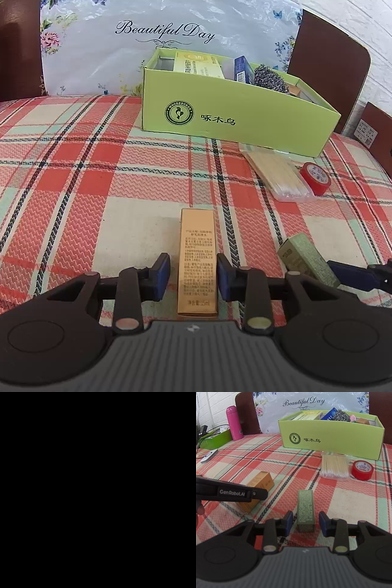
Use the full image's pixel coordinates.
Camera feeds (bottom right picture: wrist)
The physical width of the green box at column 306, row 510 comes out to 2.2 cm.
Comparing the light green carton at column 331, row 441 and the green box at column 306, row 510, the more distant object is the light green carton.
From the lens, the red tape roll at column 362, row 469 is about 22.5 cm away.
